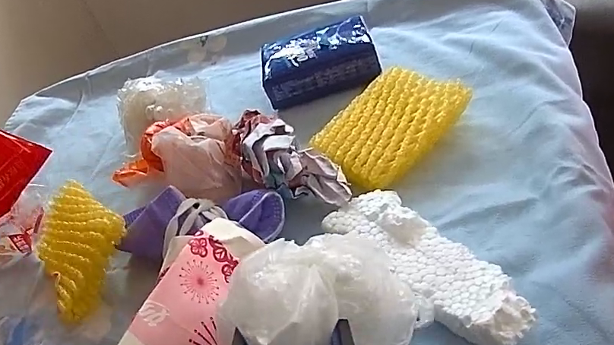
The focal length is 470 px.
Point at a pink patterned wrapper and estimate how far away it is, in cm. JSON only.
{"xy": [182, 316], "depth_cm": 16.0}
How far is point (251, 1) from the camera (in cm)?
131.6
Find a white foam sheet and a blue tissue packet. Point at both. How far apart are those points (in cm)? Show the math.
White foam sheet: pixel (448, 270), depth ≈ 16.4 cm
Blue tissue packet: pixel (323, 61), depth ≈ 27.8 cm
Offset in the image plane ≈ 12.1 cm
Depth offset = 27.8 - 16.4 = 11.4 cm
Total distance = sqrt(offset in the image plane^2 + depth offset^2) = sqrt(12.1^2 + 11.4^2) = 16.6 cm
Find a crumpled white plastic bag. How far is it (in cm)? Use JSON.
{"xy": [311, 293], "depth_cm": 11.5}
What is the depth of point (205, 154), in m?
0.23
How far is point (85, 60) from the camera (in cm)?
133.3
